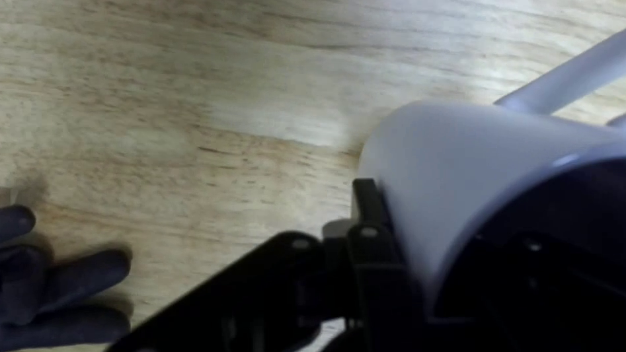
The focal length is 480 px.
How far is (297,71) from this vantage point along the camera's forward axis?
25.8cm

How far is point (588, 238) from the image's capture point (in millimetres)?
165

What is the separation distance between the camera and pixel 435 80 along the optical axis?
26.1cm

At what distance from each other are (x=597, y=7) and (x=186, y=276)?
10.47 inches

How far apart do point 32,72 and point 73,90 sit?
0.02m

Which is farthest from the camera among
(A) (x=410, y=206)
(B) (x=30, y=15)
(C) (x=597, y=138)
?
(B) (x=30, y=15)

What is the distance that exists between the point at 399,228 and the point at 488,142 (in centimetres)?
3.5

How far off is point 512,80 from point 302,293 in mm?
196

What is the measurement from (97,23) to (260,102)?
0.314 feet

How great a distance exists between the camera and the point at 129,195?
26.6 cm

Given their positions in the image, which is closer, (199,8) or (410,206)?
(410,206)

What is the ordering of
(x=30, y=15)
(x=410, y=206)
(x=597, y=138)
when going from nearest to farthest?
(x=597, y=138) < (x=410, y=206) < (x=30, y=15)

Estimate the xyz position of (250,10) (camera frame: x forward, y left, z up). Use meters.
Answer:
(0.253, 0.033, 0.088)

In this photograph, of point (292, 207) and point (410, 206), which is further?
point (292, 207)

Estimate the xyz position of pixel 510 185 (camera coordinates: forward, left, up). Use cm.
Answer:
(10.5, -4.2, -0.2)

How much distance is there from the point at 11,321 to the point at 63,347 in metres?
0.04

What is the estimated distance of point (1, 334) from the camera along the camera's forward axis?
26.0 cm

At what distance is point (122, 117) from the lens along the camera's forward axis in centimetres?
26.0

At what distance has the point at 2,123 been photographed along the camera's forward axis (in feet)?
0.85

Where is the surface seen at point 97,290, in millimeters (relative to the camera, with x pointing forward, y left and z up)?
(264, 118, -63)

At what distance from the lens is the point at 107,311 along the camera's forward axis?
26.5 centimetres

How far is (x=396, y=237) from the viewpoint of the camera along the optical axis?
14.1cm
